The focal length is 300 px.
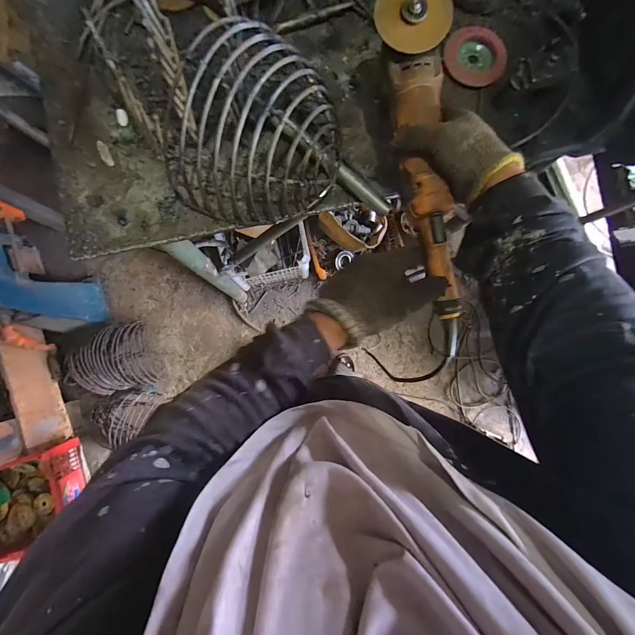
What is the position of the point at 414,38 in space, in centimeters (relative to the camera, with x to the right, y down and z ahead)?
(10.7, -30.9, 33.4)

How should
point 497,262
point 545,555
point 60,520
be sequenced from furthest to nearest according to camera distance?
1. point 497,262
2. point 60,520
3. point 545,555

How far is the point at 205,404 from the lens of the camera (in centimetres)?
26.5

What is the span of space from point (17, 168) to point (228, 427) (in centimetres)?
154.6

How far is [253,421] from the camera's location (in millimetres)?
283

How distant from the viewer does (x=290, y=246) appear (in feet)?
3.859

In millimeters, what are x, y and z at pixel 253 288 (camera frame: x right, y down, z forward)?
(-274, -124, 1296)

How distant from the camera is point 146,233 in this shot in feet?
1.364

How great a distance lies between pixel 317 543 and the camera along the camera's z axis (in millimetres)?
182

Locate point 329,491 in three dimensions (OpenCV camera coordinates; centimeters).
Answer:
(0.9, 12.6, 21.9)

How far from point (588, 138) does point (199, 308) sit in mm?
1262

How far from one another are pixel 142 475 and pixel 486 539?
232mm

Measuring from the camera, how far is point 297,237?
117.9 cm

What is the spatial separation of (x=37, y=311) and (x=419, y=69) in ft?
4.148

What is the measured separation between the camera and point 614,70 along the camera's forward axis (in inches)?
14.92

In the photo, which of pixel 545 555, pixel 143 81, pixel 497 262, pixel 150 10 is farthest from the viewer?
pixel 143 81

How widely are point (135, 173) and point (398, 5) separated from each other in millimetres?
382

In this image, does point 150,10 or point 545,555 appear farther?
point 150,10

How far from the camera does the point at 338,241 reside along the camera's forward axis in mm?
1167

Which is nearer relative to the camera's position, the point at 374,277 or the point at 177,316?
the point at 374,277

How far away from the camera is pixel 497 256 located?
0.301m

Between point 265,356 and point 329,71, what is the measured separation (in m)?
0.449

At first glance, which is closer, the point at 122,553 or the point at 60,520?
the point at 122,553
